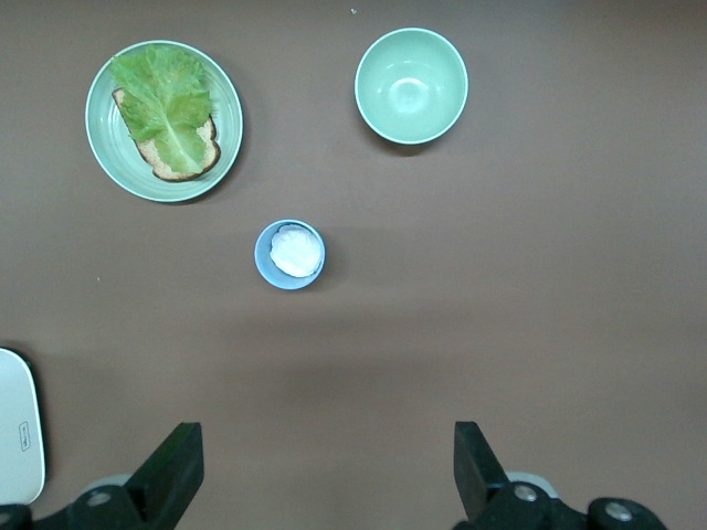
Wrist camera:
Prompt: Please work out how wide the green bowl seen at (x=411, y=87) is. Answer in inches. No need to be exact. Return JSON.
Response: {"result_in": 5}

Prompt: Estimate how far the green plate seen at (x=116, y=154) lies from the green bowl seen at (x=411, y=87) in the physical scene. Answer in inches. No need to be exact. Return JSON.
Response: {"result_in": 15}

